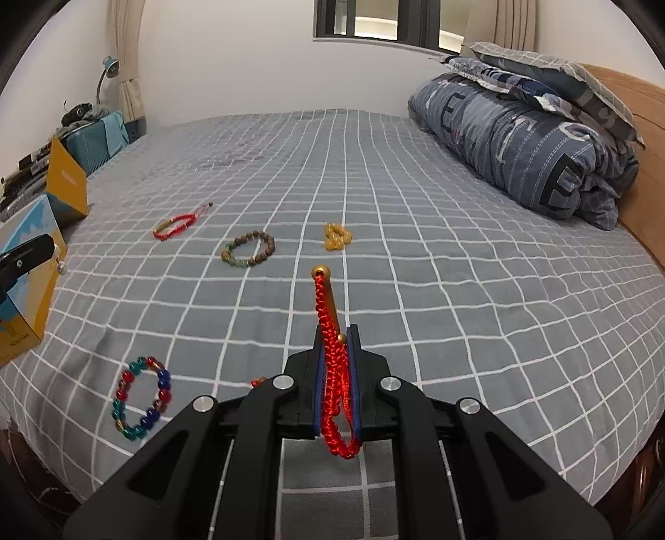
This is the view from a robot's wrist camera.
Report the depth difference of the spot at pixel (485, 110) with respect to the spot at pixel (383, 460). Use millimetres. Tell me briefly.
Answer: Just about 401 mm.
Along the viewing direction, how far away is the spot at pixel (460, 366), in millimetres? Tell me briefly.
Answer: The depth is 179 mm.
Checking: how far is the spot at pixel (485, 110) from the spot at pixel (299, 480), in millimetres? Tell me briefly.
Answer: 821 mm
